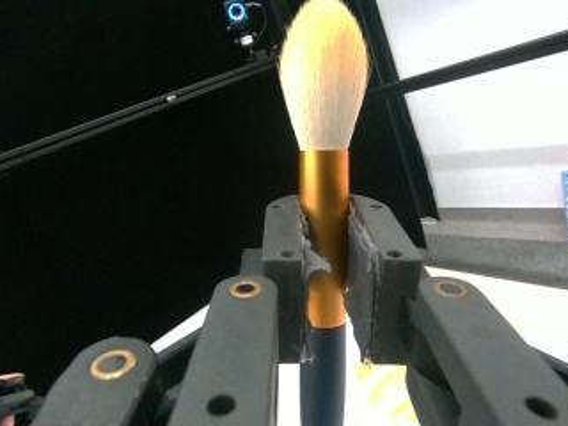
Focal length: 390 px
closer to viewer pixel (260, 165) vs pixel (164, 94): Pixel (164, 94)
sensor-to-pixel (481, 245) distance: 1.65 m
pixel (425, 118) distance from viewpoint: 1.81 m
